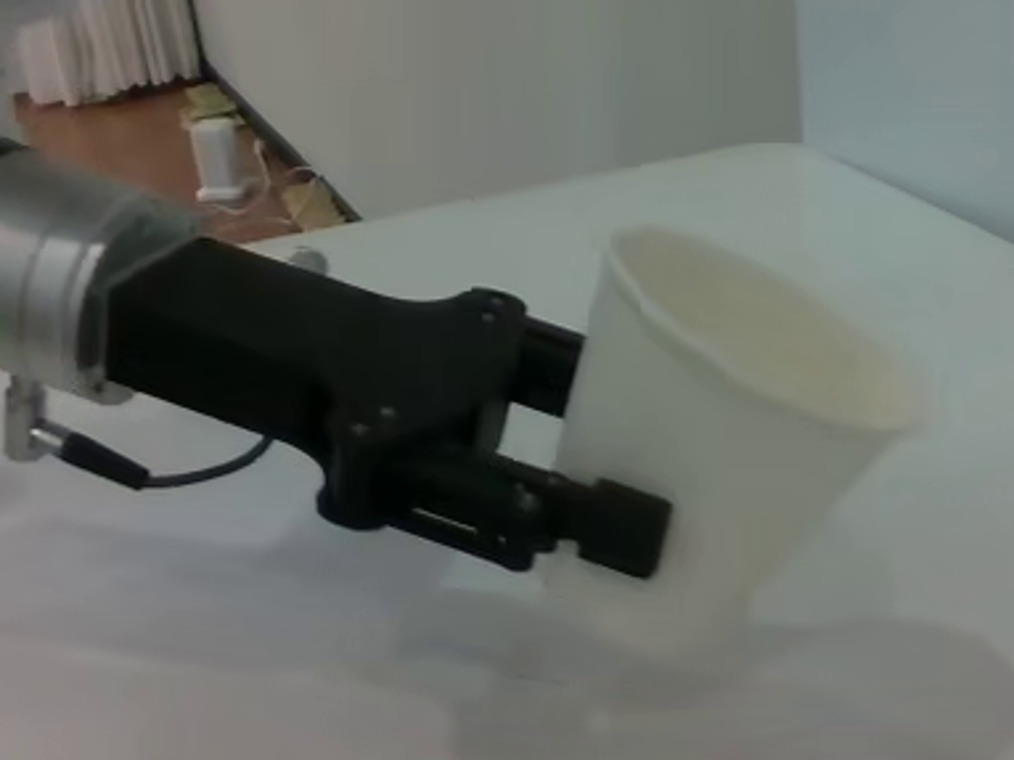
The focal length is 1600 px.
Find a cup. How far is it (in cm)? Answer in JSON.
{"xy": [737, 451], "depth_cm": 33.6}
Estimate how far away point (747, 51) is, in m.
1.039
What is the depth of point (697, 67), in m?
1.117
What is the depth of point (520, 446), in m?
0.541
